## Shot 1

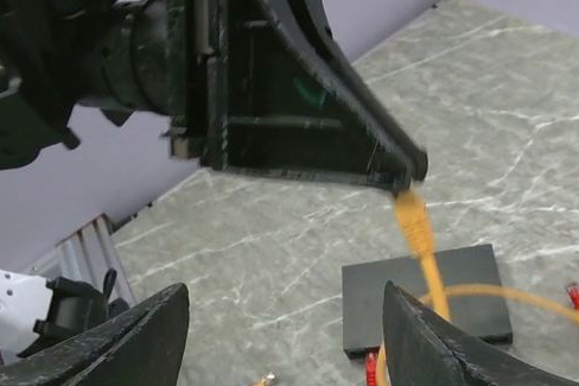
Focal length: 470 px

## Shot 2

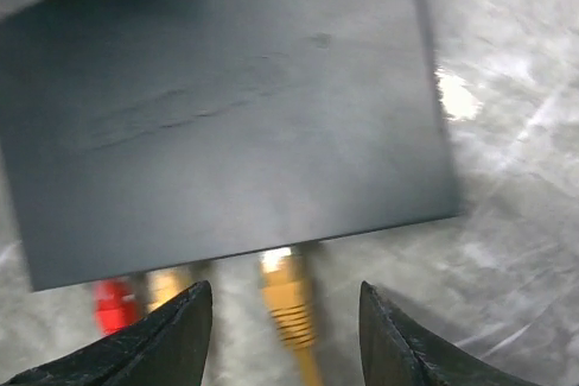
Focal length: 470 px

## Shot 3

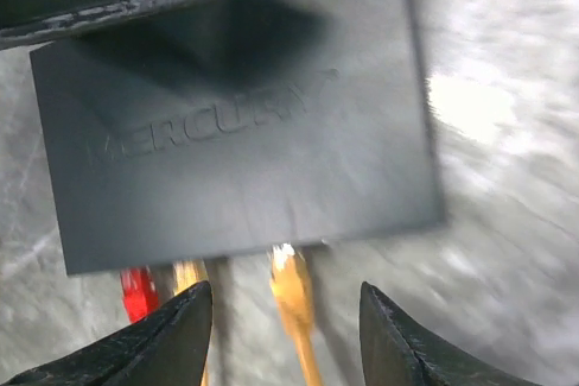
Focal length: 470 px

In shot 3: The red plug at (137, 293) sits 3 inches from the gripper's fingertips.
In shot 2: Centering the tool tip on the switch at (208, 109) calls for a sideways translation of 1 inch to the left.
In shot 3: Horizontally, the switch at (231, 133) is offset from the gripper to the left.
